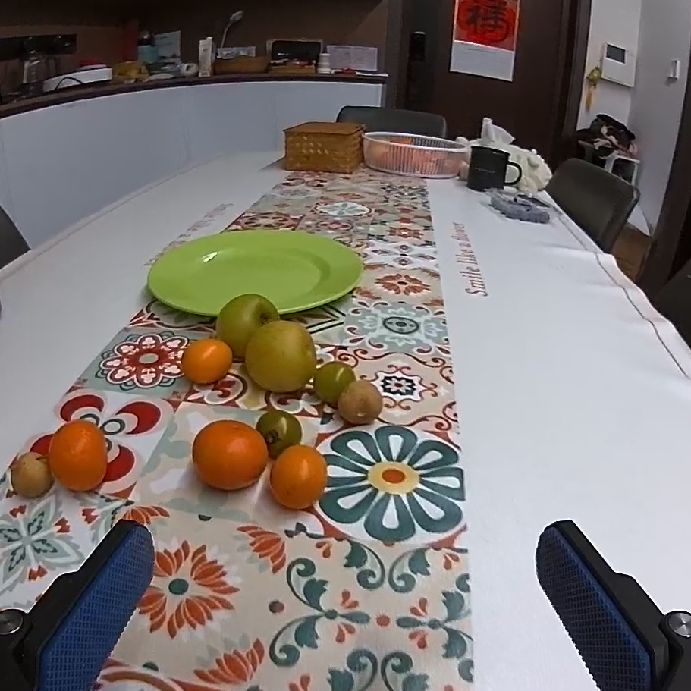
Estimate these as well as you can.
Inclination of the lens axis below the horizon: 32 deg
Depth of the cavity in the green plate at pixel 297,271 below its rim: 16 mm
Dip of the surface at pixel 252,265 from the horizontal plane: 3 deg
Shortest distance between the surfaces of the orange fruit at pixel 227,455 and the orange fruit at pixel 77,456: 54 mm
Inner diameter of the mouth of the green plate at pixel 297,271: 196 mm
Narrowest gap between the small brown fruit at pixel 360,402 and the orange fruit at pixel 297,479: 53 mm
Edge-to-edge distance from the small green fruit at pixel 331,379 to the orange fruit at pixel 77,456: 143 mm
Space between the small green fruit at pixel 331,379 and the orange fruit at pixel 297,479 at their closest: 70 mm
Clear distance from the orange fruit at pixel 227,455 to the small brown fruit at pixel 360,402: 65 mm
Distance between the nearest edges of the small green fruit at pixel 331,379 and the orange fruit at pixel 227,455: 74 mm
